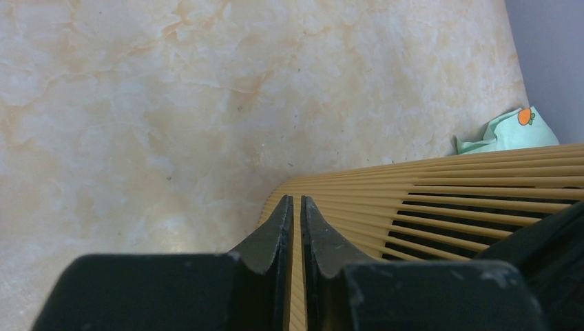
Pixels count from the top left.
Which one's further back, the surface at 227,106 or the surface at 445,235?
the surface at 227,106
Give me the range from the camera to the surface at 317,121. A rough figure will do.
roughly 36 cm
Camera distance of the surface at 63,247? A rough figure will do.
roughly 25 cm
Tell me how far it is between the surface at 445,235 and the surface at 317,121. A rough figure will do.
roughly 22 cm
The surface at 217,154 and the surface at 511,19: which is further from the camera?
the surface at 511,19
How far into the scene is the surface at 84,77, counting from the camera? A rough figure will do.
roughly 25 cm
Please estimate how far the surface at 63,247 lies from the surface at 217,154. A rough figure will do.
roughly 15 cm
